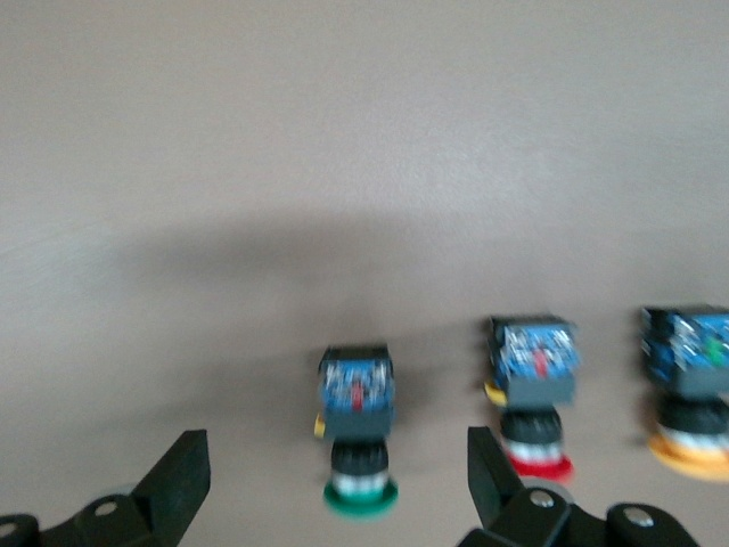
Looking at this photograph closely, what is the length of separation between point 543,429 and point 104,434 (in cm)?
22.9

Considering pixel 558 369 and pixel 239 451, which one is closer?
pixel 558 369

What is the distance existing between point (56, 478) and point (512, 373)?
250 mm

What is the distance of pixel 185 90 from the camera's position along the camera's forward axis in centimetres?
21.4

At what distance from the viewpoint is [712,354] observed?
0.653 ft

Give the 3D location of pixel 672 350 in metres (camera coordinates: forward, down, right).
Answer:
(0.202, 0.035, 0.141)

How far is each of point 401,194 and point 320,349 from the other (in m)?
0.09

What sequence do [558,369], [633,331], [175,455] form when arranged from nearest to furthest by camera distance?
[175,455]
[558,369]
[633,331]

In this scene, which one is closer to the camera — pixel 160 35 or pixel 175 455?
pixel 175 455

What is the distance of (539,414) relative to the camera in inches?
8.23

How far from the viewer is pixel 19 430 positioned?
0.778 feet

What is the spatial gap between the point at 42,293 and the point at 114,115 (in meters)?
0.10

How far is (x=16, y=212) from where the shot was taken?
222mm

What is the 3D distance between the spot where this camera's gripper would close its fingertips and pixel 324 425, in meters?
0.05

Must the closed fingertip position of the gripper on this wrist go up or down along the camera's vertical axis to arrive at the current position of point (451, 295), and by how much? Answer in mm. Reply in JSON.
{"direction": "up", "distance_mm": 49}

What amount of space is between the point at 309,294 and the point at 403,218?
6.2 cm

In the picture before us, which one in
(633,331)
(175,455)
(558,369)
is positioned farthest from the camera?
(633,331)

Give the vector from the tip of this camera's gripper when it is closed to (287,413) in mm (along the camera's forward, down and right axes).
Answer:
(71, 14, -32)

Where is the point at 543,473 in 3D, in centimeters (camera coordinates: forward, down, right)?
(21.1, 9.6, 8.5)

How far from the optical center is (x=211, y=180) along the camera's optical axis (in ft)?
0.72

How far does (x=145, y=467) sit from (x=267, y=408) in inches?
3.02

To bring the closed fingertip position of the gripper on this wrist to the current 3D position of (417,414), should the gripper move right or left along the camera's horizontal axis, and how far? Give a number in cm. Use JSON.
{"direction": "right", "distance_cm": 3.8}

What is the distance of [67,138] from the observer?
21.7 cm

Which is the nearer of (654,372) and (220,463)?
(654,372)

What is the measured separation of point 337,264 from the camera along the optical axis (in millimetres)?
224

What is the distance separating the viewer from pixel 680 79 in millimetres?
210

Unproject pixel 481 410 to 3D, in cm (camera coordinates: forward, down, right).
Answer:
(23.3, 7.2, 6.0)
